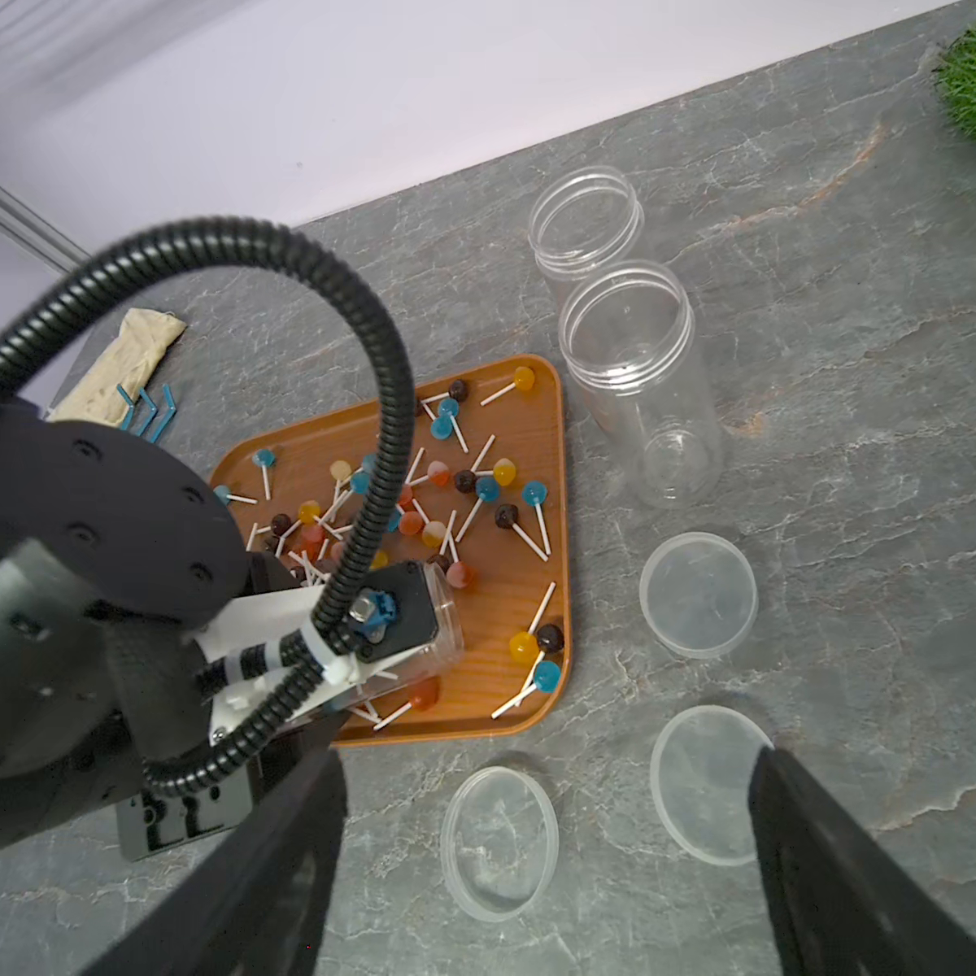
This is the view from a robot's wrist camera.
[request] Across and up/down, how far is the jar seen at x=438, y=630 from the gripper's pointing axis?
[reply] The in-plane displacement from the gripper axis to the jar seen at x=438, y=630 amounts to 3.7 centimetres to the left and 4.1 centimetres down.
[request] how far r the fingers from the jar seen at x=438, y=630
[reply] Straight-line range from the fingertips to the jar seen at x=438, y=630: 10.0 centimetres.
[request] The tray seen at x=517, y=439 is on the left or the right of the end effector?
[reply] Relative to my fingers, the tray seen at x=517, y=439 is on my left.
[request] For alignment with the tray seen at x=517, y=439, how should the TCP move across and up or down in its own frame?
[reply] To line the gripper up with the tray seen at x=517, y=439 in its own frame, it should move 1.9 centimetres to the left and 5.2 centimetres down.
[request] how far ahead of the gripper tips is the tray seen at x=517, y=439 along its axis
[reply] Counting only the direction the gripper points, the tray seen at x=517, y=439 is ahead of the jaw tips by 26.7 centimetres.
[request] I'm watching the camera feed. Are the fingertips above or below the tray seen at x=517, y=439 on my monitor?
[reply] The fingertips appear below the tray seen at x=517, y=439 in the picture.
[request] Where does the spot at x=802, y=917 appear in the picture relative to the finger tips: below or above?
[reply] In the picture, the spot at x=802, y=917 is below the finger tips.
